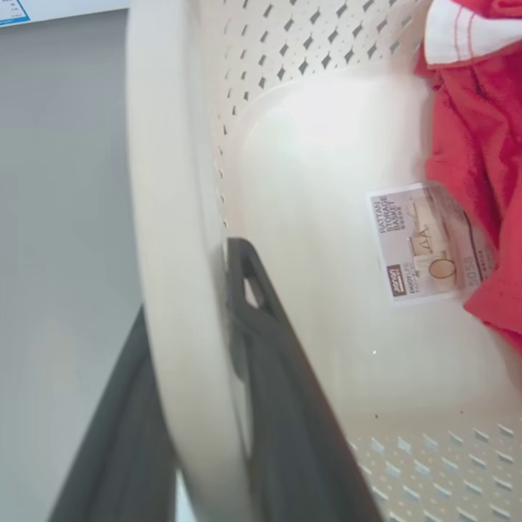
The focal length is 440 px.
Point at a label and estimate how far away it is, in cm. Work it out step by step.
Pixel: (436, 252)
Edges: (422, 183), (443, 297)
Span in pixels = √((443 − 422)² + (297 − 183)²) = 116 px
Actual span ≈ 5.9 cm
Distance from the camera = focal length × actual span / span in pixels = 440 × 5.9 / 116 = 22.4 cm
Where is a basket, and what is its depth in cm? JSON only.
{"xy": [280, 102], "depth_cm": 23.4}
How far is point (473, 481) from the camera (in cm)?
17.5
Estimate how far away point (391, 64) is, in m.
0.231
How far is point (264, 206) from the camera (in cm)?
22.9
